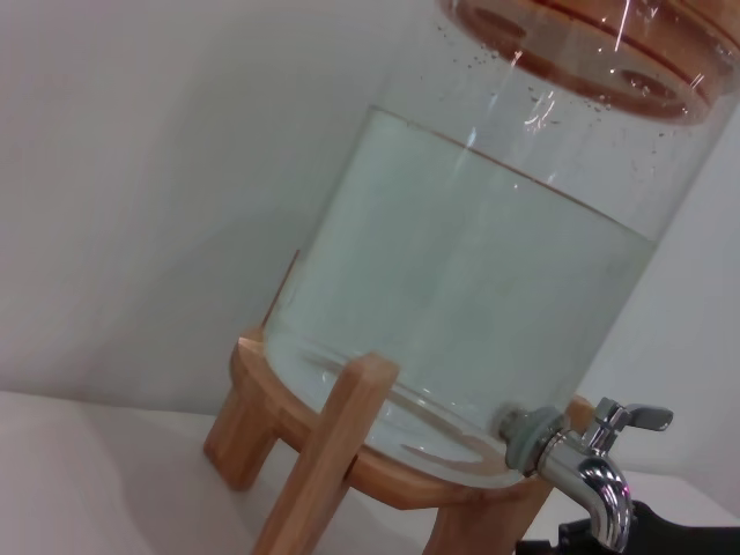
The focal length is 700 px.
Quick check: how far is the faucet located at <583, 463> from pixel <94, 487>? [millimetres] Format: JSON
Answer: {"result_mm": 230}
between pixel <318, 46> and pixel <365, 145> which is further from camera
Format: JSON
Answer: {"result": "pixel <318, 46>"}
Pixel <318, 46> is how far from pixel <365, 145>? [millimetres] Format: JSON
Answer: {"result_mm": 126}
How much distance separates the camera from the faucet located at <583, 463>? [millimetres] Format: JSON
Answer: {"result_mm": 273}
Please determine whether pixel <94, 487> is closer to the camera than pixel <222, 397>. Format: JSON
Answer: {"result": true}
